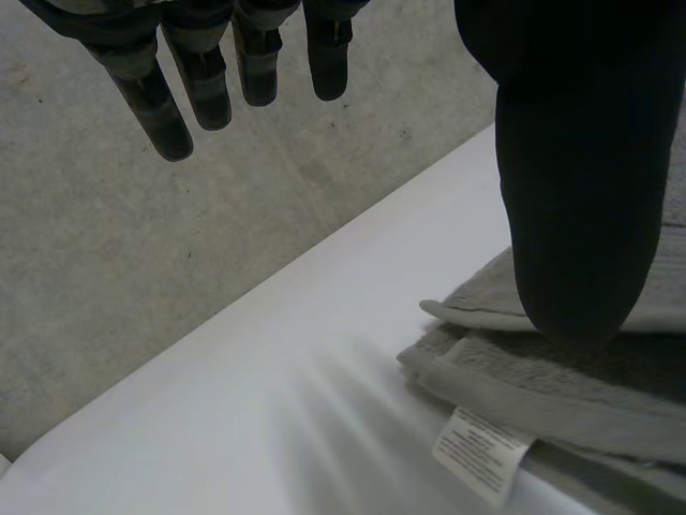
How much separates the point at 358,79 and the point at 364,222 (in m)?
0.243

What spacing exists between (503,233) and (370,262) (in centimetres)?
17.6

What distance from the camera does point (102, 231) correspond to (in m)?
0.595

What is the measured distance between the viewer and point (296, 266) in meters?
0.676

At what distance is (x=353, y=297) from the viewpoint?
49.4 centimetres

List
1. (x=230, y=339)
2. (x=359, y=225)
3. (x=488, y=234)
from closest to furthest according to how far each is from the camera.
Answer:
(x=488, y=234)
(x=230, y=339)
(x=359, y=225)

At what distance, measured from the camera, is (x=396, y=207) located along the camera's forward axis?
2.245ft

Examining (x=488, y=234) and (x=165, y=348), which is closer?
(x=488, y=234)

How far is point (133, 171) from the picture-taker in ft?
1.968

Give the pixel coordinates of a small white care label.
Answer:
(482, 450)

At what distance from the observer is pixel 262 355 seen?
0.485 m

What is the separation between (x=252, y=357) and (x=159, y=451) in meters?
0.135

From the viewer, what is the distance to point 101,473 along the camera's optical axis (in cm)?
40.7

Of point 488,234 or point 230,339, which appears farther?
point 230,339

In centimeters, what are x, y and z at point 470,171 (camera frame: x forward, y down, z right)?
(65.5, -14.0, 19.6)

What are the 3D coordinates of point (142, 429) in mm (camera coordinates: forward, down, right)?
(451, 182, -218)

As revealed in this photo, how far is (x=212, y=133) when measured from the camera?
2.078 feet

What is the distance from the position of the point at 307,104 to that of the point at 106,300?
429 millimetres
